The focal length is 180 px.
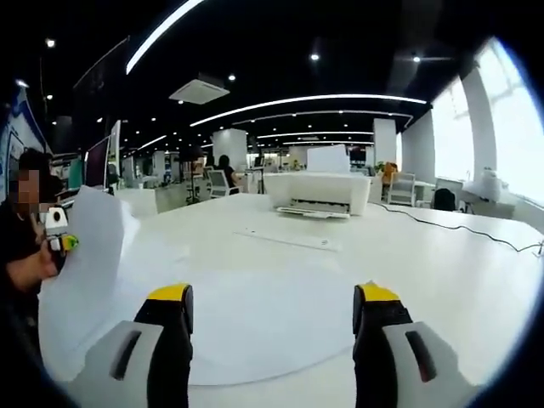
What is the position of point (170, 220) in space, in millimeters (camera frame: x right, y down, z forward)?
(-392, 52, 608)

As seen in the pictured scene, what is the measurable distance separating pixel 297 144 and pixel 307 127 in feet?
2.792

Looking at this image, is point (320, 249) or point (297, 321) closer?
point (297, 321)

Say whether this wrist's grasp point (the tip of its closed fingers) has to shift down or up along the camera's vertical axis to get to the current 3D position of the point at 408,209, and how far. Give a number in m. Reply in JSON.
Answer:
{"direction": "up", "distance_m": 0.043}

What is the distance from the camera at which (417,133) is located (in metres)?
3.617

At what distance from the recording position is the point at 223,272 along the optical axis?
0.301m

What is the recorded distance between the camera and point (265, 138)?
5.493m

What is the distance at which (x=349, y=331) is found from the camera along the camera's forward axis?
15.9 centimetres

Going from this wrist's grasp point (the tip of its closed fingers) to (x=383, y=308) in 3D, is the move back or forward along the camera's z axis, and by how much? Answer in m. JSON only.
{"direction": "back", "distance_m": 0.059}

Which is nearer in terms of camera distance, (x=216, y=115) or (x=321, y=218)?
(x=321, y=218)

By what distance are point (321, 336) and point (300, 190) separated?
23.33 inches

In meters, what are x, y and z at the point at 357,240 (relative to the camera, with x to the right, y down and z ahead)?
(0.218, 0.085, 0.419)

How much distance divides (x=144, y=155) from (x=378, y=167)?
6.426 meters

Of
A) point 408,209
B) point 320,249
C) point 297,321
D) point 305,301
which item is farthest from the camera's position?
point 408,209

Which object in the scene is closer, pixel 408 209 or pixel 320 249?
pixel 320 249

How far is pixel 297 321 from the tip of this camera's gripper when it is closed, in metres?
0.107

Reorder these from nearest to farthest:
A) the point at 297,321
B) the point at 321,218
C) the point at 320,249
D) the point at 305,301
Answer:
the point at 297,321, the point at 305,301, the point at 320,249, the point at 321,218

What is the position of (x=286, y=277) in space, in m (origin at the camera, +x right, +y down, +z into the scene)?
(0.023, 0.120, 0.288)

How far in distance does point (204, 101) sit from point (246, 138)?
98.02 inches

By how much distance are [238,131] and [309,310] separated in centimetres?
601.3

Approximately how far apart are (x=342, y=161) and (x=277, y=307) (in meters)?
0.815

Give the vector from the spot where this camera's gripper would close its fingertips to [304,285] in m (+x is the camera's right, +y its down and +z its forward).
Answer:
(0.040, 0.069, 0.135)

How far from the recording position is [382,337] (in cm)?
4.9

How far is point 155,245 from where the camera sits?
39.5 cm

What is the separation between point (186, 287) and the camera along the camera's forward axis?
0.092 meters

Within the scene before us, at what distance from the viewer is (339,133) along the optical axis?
534.1 cm

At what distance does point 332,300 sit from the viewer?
220 millimetres
